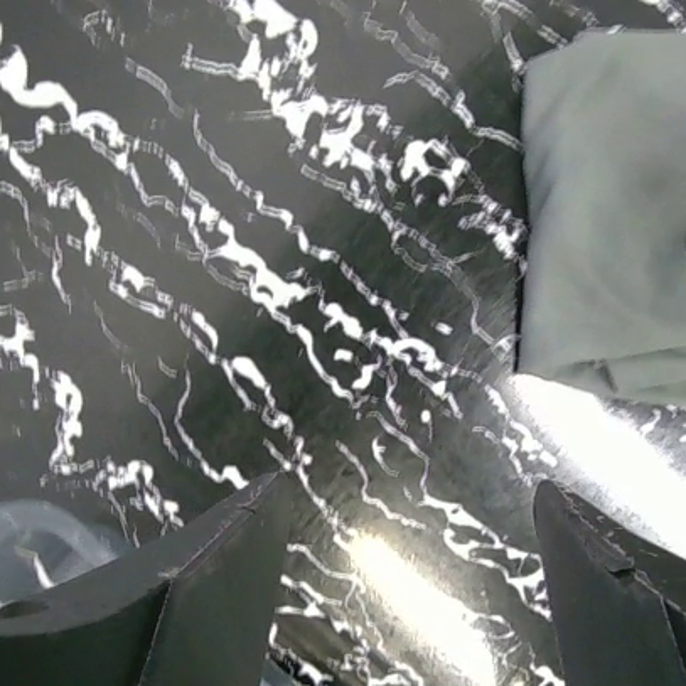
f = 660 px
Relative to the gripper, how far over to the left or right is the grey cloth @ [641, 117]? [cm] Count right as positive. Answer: 14.7
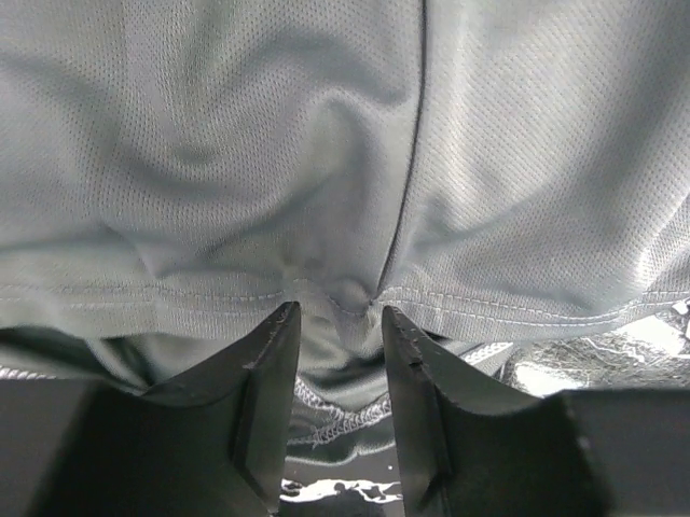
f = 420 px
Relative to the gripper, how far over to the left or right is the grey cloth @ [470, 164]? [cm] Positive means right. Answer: 4.4
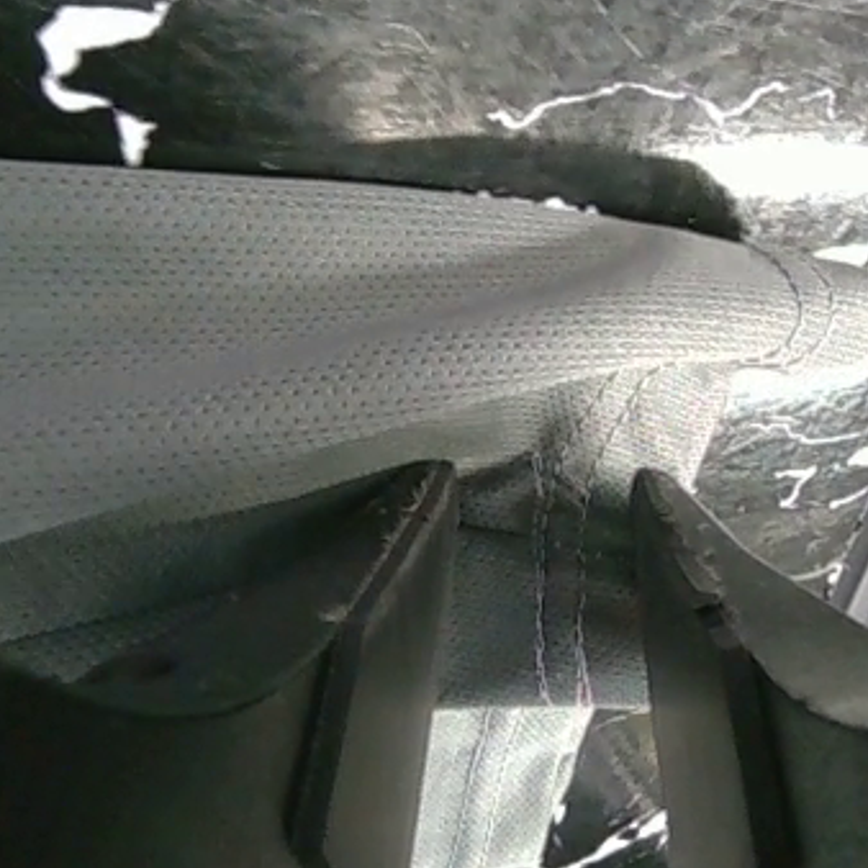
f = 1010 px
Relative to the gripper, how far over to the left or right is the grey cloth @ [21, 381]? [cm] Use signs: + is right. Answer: -4.9
